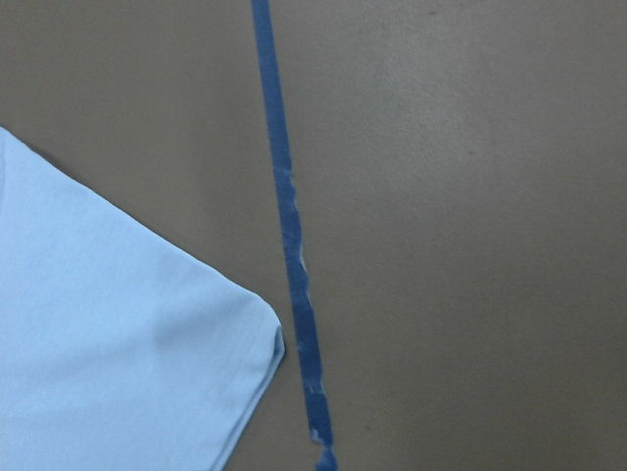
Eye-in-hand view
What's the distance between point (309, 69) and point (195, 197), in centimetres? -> 9.0 cm.
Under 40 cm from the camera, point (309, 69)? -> Yes.
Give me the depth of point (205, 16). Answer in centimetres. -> 26.1 cm.
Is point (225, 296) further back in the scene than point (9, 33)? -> No.
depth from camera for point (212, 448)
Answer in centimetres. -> 20.6 cm.
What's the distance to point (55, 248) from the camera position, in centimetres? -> 24.7 cm.
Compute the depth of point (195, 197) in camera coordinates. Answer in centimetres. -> 23.7 cm.
